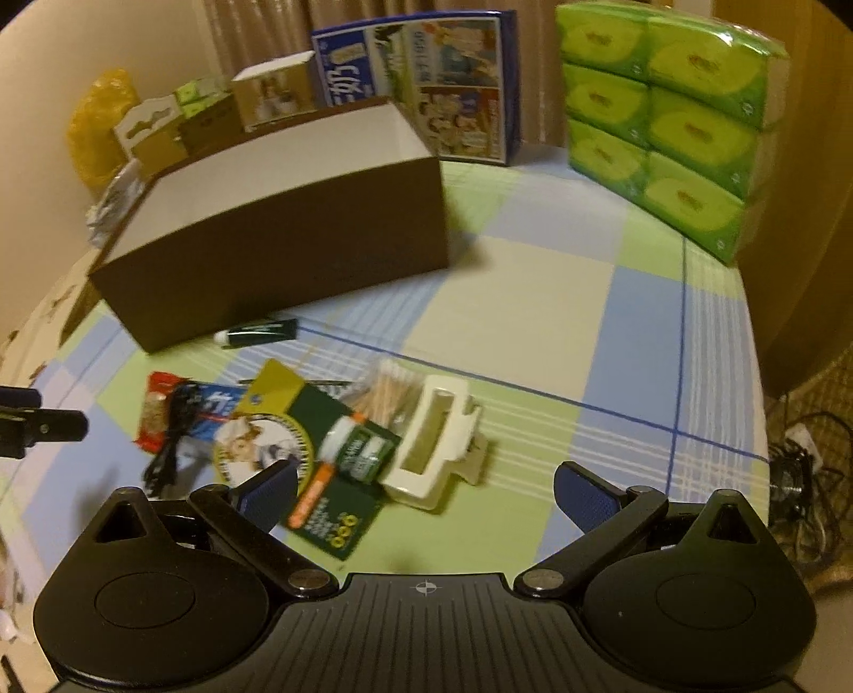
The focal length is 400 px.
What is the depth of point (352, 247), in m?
0.33
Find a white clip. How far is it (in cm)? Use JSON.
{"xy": [460, 448], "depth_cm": 23.2}
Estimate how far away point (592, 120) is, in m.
0.39
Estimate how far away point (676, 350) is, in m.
0.28
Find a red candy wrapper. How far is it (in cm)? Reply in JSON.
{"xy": [161, 383], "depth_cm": 28.7}
